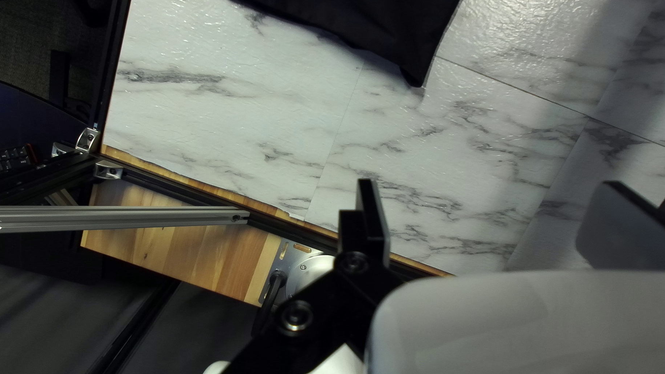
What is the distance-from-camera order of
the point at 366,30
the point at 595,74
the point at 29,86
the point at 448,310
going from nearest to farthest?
the point at 448,310 < the point at 366,30 < the point at 595,74 < the point at 29,86

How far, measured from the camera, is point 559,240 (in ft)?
1.883

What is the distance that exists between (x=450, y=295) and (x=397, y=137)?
0.469 meters

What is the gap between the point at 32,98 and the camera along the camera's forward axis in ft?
2.323

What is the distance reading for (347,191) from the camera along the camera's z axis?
55.5 centimetres

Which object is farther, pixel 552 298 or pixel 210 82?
pixel 210 82

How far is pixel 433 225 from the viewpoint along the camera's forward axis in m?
0.569

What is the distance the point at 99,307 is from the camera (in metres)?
0.923

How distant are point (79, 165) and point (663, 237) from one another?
57.2 centimetres

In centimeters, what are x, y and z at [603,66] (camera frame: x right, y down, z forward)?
(34.7, -15.5, 50.3)

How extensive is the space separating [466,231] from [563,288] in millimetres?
519

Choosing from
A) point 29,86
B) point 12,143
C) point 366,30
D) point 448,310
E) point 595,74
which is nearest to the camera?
point 448,310

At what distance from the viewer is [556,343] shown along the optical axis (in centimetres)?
6.6

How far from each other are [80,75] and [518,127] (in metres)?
1.477

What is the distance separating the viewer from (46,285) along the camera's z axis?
0.916m

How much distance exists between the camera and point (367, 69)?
50.5cm

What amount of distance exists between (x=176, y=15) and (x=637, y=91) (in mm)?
606

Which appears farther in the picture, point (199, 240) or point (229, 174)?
point (199, 240)

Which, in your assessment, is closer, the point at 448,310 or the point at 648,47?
the point at 448,310

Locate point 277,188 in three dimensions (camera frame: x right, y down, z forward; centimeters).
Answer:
(-8.0, 0.3, 55.4)

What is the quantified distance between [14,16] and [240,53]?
1358 mm

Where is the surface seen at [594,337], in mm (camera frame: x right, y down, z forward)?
(45, 26, 67)

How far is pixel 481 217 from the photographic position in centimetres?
56.5
